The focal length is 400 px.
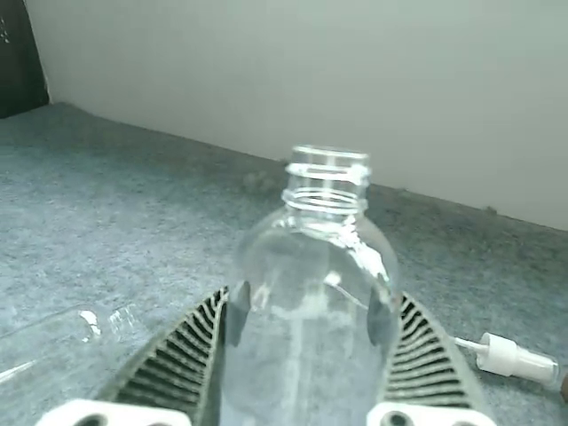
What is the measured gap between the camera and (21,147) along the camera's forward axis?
1.739 feet

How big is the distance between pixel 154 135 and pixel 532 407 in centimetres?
54.6

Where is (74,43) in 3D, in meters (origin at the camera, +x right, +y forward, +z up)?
(-0.332, 0.609, 0.259)

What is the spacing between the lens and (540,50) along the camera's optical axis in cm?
35.5

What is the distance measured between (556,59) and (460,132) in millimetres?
101

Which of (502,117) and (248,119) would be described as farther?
(248,119)

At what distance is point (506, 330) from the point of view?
0.29 m

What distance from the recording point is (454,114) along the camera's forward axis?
0.41m

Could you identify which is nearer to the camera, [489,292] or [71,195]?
[489,292]

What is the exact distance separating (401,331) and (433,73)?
0.37m

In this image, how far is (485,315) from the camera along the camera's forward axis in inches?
11.84

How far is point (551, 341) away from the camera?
0.28 m

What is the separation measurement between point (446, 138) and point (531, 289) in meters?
0.18

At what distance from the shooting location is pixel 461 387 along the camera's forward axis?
0.272ft

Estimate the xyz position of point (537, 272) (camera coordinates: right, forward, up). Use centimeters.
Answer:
(21.0, 34.7, -5.0)

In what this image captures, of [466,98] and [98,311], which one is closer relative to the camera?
[98,311]

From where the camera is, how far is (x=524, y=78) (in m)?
0.37

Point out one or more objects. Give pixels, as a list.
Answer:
- clear bottle (309,292)
